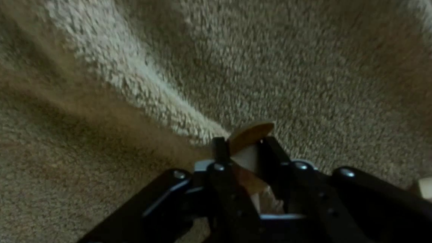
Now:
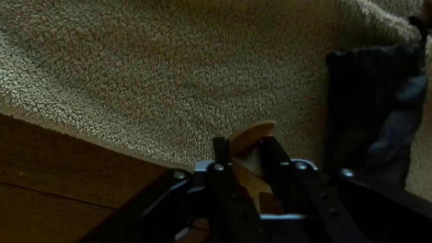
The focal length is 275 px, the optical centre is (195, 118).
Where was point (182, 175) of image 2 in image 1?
on the gripper
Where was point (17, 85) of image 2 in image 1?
out of view
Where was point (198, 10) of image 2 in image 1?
[110, 150]
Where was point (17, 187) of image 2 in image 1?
out of view
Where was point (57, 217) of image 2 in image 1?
out of view
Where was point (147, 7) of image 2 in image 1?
[54, 133]
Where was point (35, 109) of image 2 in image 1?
out of view
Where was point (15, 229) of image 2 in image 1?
out of view
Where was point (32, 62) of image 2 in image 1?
out of view
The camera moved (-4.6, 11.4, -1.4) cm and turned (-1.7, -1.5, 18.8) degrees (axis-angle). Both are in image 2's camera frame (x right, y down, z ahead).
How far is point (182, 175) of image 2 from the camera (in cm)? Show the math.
In image 1: it moves with the camera, so can't triangulate
Depth by eye: about 11.9 cm
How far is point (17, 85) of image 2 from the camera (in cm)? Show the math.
In image 1: out of view, so can't triangulate
Depth by eye: about 18.8 cm
